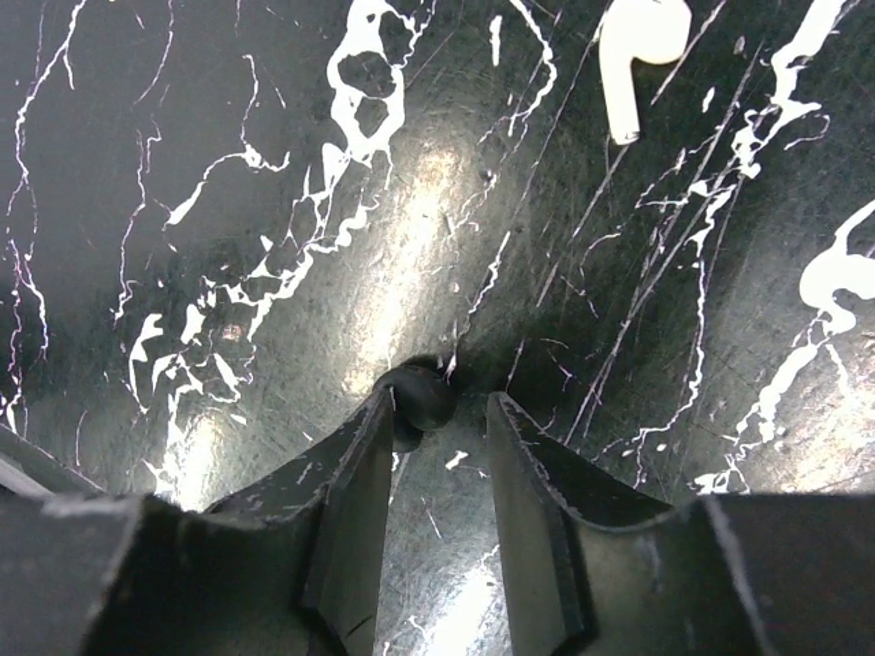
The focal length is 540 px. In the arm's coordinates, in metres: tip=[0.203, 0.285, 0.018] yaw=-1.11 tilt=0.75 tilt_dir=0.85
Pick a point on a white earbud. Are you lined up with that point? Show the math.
White earbud: at (648, 30)
Going straight down, the gripper lands at: (438, 402)
Offset right in the picture ~ 0.051 m
Offset up in the picture ~ 0.089 m
Picture right, in the arm's axes = (cos(yaw), sin(yaw)) = (cos(-1.11), sin(-1.11)) = (0.445, -0.896)
Picture up, in the arm's axes = (-sin(yaw), cos(yaw)) = (0.896, 0.445)
Move = offset right * picture right + offset up * picture up = 0.051 * (0.445, -0.896) + 0.089 * (0.896, 0.445) = (0.102, -0.006) m
Target = tip + move = (0.203, 0.285) + (0.102, -0.006) = (0.305, 0.279) m
Distance to move = sqrt(0.102**2 + (-0.006)**2) = 0.102 m
Lined up (within 0.02 m)? 0.102 >= 0.02, so no
